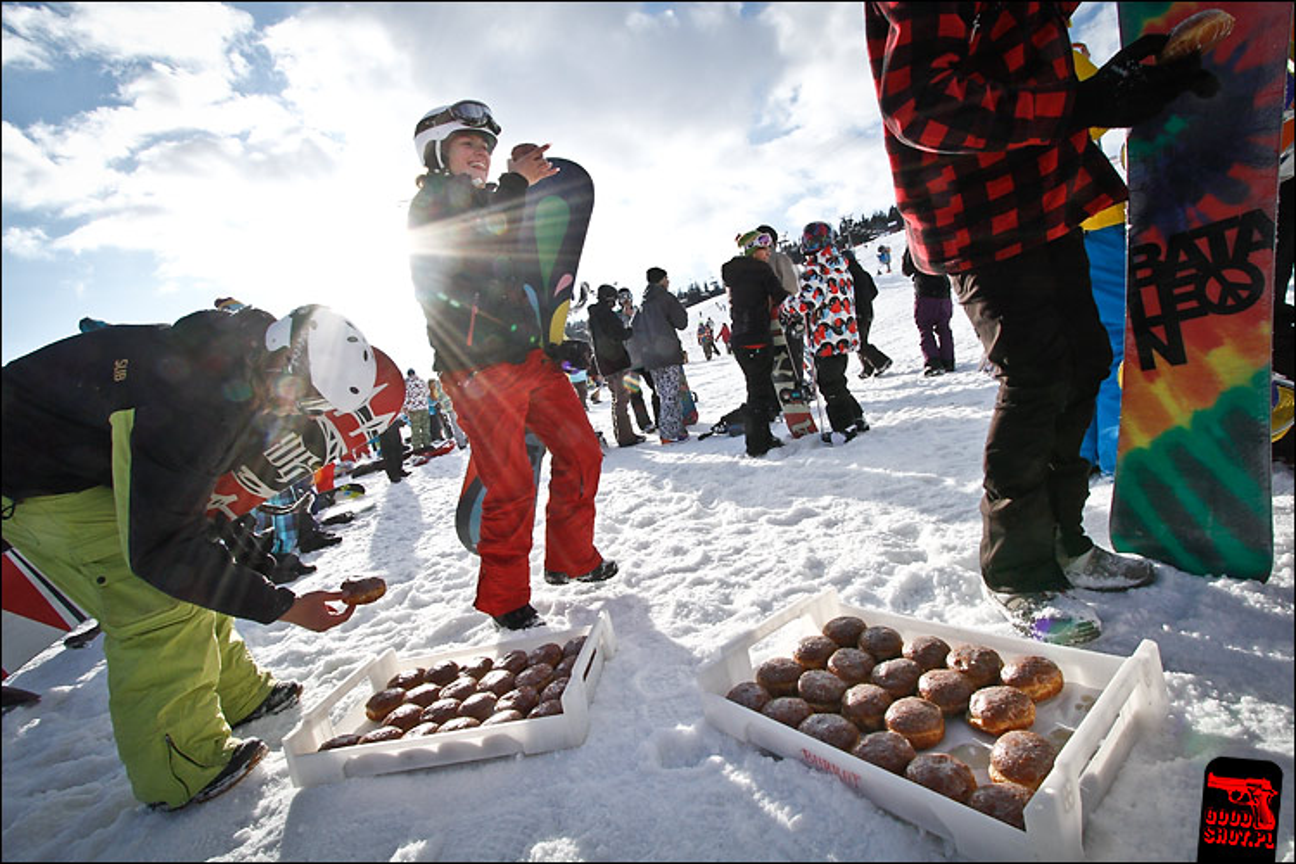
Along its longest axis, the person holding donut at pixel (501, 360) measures 5 feet.
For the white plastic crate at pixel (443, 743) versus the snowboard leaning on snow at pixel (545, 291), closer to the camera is the white plastic crate.
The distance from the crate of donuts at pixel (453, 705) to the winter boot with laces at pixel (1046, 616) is 4 feet.
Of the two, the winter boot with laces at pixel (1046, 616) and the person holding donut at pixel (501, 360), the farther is the person holding donut.
